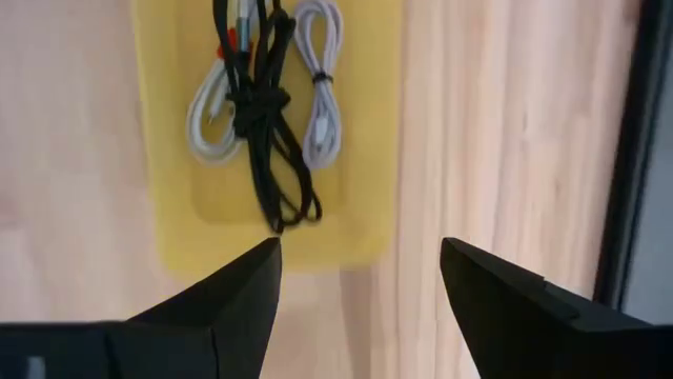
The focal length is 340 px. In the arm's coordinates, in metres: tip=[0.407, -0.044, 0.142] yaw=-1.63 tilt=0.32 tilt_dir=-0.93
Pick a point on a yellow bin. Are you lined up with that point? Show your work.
Yellow bin: at (211, 224)
Where the gripper would land: (301, 188)
Offset right in the picture ≈ -0.063 m
Offset up in the picture ≈ -0.026 m
Picture right, in the arm's axes = (cos(yaw), sin(yaw)) = (cos(-1.63), sin(-1.63)) = (-0.059, -0.998)
Picture up, in the arm's axes = (-sin(yaw), cos(yaw)) = (0.998, -0.059)
Move = offset right * picture right + offset up * picture up = -0.063 * (-0.059, -0.998) + (-0.026) * (0.998, -0.059) = (-0.022, 0.064) m
Goal = tip + move = (0.407, -0.044) + (-0.022, 0.064) = (0.385, 0.020) m
Distance to move = sqrt((-0.022)^2 + 0.064^2) = 0.068 m
Lined up (within 0.02 m)? 0.068 >= 0.02, so no
